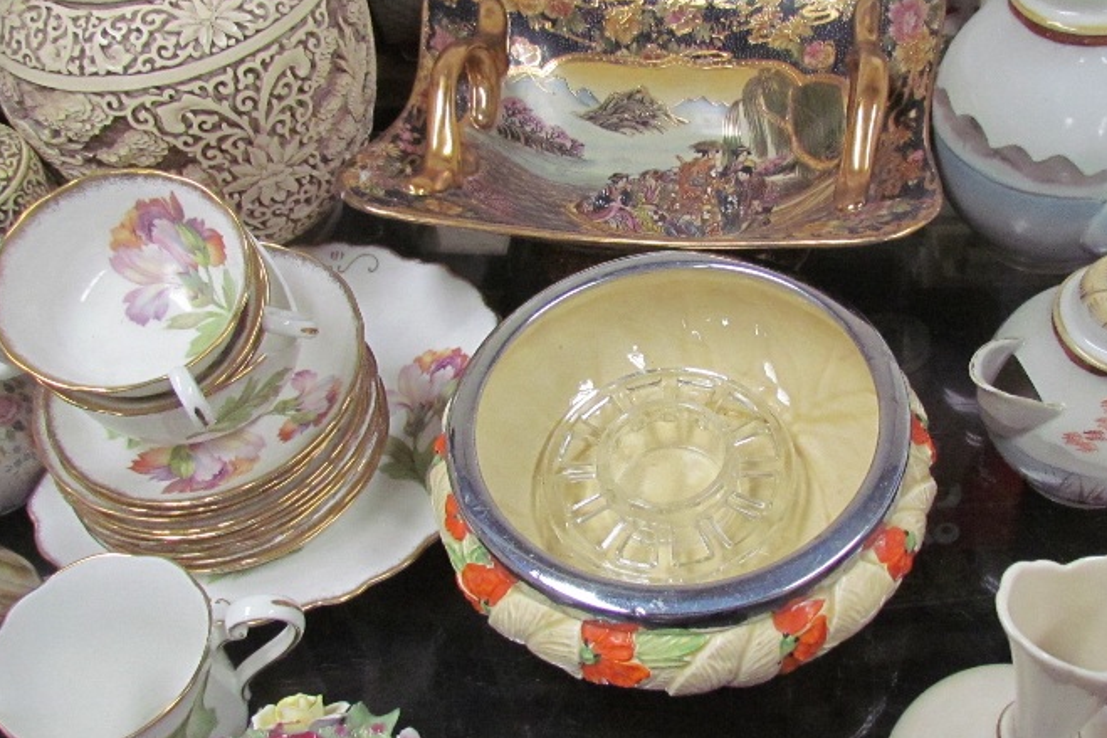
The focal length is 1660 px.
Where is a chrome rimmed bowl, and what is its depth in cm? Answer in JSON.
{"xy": [681, 474], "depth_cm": 67.9}
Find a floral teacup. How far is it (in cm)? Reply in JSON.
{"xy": [118, 291], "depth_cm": 67.9}
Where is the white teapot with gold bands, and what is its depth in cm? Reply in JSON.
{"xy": [1070, 89], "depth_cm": 67.4}
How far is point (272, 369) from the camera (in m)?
0.66
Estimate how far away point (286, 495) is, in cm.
65.6
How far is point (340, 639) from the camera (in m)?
0.70
